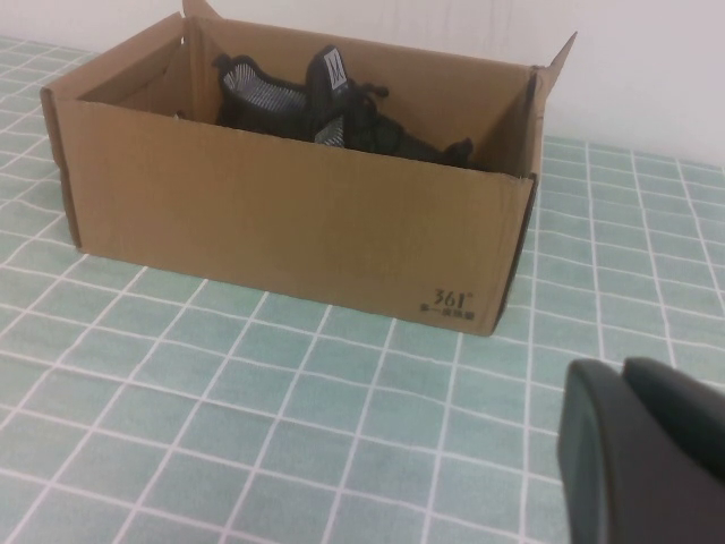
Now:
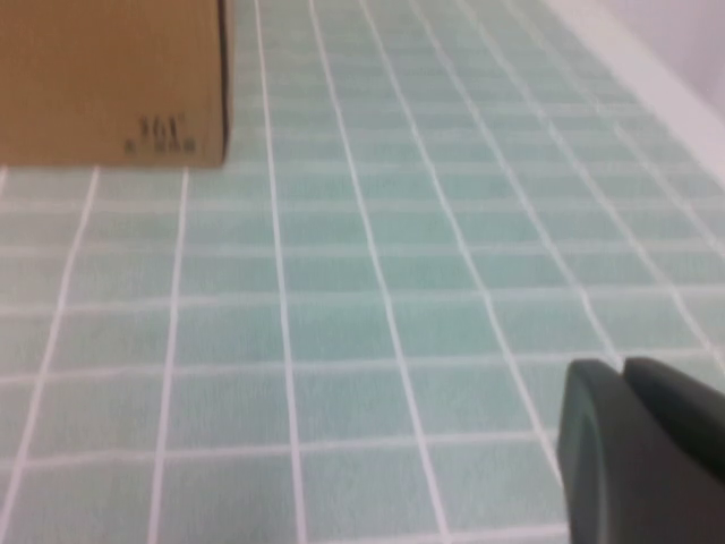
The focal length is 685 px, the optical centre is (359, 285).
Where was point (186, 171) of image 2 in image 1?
[461, 334]
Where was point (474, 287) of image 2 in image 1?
hidden
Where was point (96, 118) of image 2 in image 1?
[406, 285]
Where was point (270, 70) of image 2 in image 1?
[542, 248]
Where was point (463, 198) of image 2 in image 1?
hidden
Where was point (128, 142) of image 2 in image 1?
[424, 305]
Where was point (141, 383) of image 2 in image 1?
[408, 516]
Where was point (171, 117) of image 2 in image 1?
[462, 294]
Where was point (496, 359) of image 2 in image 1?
out of view
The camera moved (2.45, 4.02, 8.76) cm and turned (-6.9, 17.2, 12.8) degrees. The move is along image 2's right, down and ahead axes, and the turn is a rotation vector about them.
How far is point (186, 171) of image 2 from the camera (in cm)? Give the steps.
In image 1: (461, 334)
Lens distortion: small
Corrected for the turn = (461, 334) rotated by (6.9, -17.2, -12.8) degrees = (254, 251)
Disparity in y = 251 - 171 = 80 px
Pixels from centre = 251 - 285 = -34 px
Depth = (focal length × move down - pixels from centre × move ahead) / disparity = (685 × 4.02 - (-34) × 8.76) / 80 = (2753.7 - (-297.84)) / 80 = 3051.54 / 80 = 38.1 cm
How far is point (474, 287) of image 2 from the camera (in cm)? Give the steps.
In image 1: hidden, so can't triangulate
Depth by eye ≈ 33.0 cm
